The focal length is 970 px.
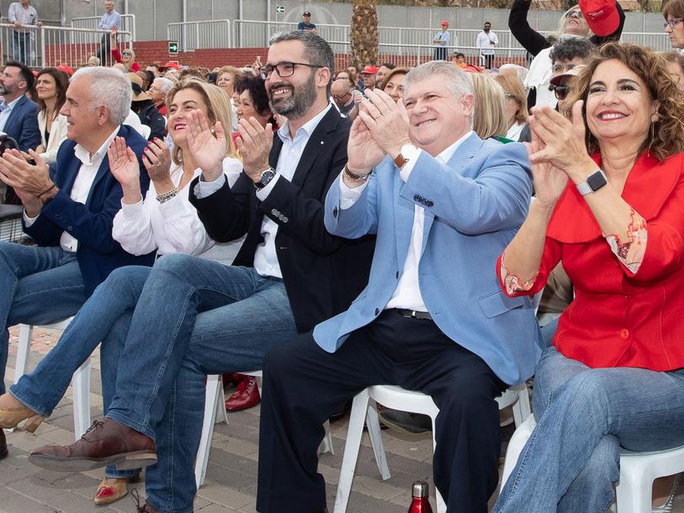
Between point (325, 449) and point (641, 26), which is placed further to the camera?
point (641, 26)

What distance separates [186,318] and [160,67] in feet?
48.1

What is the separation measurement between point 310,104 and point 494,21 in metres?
24.3

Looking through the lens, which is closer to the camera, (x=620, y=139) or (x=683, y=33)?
(x=620, y=139)

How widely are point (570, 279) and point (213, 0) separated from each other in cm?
2176

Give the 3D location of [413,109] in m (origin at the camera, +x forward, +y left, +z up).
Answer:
(3.30, -0.25, 0.51)

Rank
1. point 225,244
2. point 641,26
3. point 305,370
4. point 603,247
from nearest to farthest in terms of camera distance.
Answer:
point 603,247, point 305,370, point 225,244, point 641,26

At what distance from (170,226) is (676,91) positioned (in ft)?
7.11

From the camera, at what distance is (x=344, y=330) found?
10.7 feet

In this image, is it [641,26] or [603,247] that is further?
[641,26]

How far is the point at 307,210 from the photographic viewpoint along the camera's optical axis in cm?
346

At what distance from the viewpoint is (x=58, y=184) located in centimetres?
454

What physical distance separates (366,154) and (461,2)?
37460 mm

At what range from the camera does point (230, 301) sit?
12.8ft

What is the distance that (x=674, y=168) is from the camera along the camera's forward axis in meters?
2.75

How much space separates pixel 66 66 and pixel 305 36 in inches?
572

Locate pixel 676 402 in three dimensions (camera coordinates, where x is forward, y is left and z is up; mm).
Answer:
(2584, -912, -397)

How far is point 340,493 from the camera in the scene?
3508mm

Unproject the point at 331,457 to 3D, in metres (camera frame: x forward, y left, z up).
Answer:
(4.18, 0.04, -0.84)

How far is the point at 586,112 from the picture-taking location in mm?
2901

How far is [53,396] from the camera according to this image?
3.90 meters

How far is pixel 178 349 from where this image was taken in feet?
11.7

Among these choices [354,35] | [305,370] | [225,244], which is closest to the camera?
[305,370]
